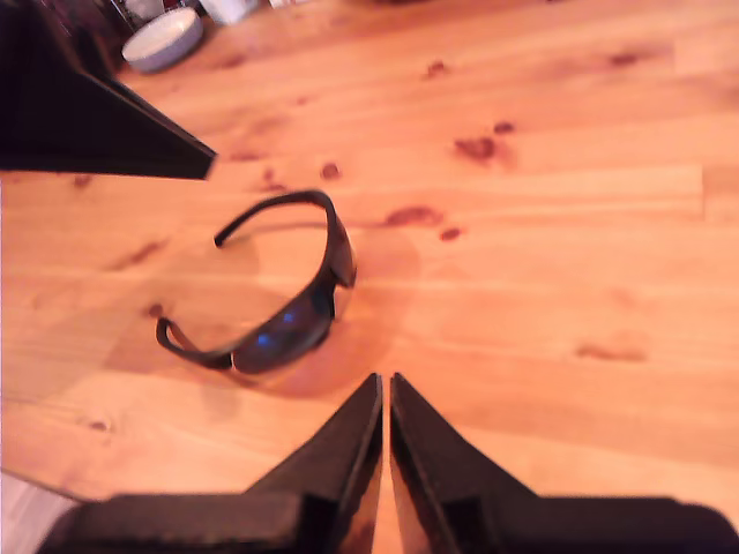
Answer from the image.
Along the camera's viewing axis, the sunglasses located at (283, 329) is 31.0 centimetres out.
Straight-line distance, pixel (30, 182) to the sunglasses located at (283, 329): 57.9 centimetres.
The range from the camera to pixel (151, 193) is 55.1 centimetres.
